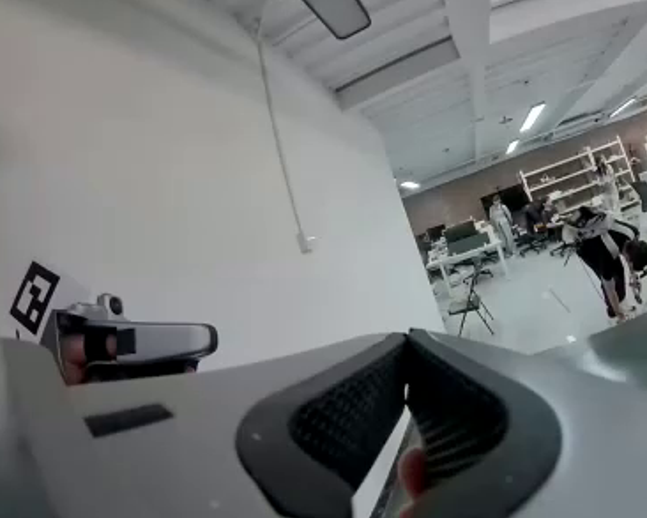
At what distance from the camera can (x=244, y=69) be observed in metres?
1.200

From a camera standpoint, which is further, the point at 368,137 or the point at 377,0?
the point at 368,137

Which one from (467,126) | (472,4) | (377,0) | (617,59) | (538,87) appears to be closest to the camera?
(472,4)

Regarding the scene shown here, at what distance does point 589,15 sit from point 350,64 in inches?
79.49

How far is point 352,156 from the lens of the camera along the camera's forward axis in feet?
6.901

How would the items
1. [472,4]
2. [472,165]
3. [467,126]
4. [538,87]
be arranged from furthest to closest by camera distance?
[472,165], [467,126], [538,87], [472,4]

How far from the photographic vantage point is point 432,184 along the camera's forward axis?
5.231 meters

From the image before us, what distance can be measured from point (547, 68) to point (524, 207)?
2.972m

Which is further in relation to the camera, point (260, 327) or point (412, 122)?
point (412, 122)

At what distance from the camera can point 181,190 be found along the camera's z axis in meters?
0.857

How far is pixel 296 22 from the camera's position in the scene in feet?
4.157

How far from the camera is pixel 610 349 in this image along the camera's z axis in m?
1.104

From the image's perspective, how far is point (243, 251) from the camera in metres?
1.022

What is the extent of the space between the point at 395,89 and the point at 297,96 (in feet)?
2.893

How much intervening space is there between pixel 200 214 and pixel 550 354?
2.267 metres

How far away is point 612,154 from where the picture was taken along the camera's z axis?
3.068 meters

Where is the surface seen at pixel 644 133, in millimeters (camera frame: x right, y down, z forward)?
(6560, -2363, 2478)

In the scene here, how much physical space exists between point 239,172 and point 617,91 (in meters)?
6.489

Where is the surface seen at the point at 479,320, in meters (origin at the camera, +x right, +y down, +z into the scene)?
(2.073, 0.948, 3.274)

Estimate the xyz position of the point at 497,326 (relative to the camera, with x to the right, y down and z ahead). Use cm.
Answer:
(211.4, 95.8, 291.6)

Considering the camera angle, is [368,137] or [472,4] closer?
[472,4]

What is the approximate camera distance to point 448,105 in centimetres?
272.7

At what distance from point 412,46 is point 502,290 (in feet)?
13.034
